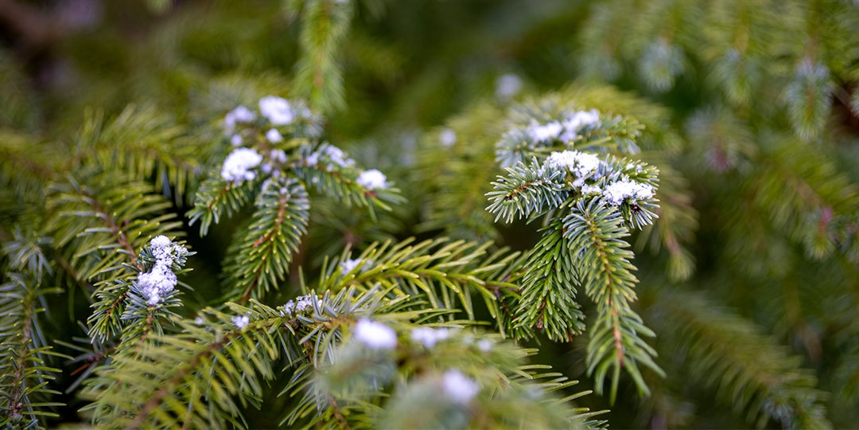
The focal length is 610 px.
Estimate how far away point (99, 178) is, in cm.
28.8
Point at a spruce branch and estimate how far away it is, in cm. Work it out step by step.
Position in the image: (608, 294)
Opposite edges: (589, 201), (639, 390)
Span in pixels = √((639 - 589)² + (390 - 201)²) = 196 px
Actual span ≈ 7.0 cm
Distance from the camera = focal length × actual span / span in pixels = 610 × 7.0 / 196 = 21.8 cm
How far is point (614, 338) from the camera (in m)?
0.21
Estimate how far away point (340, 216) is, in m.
0.32
